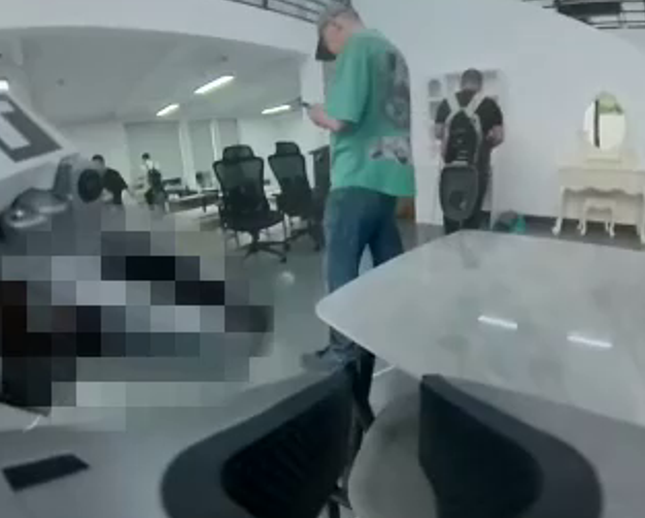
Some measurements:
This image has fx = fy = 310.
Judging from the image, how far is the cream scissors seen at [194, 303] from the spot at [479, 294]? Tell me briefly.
I can't tell, because I don't see any cream scissors.

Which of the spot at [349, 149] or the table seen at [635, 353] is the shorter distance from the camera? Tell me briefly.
The closer one is the table seen at [635, 353].

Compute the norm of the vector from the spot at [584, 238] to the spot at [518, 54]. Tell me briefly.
Approximately 2.13 meters.

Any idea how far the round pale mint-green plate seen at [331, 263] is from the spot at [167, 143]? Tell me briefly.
No round pale mint-green plate in view, so I can't say.

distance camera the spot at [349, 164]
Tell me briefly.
Somewhere near 1.13 meters.

